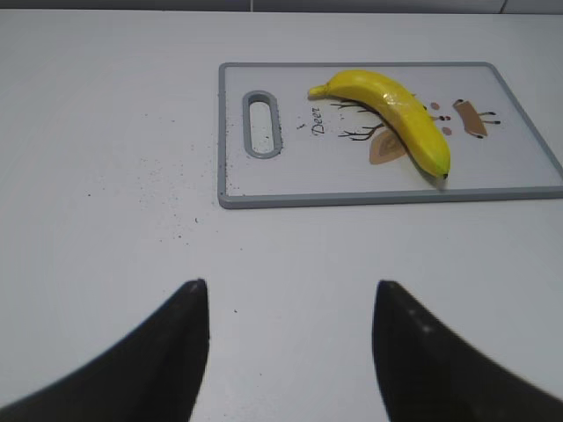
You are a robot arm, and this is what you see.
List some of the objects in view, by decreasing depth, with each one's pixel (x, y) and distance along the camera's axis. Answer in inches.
1. yellow banana: [385, 95]; 18.4 in
2. gray cutting board: [332, 152]; 17.9 in

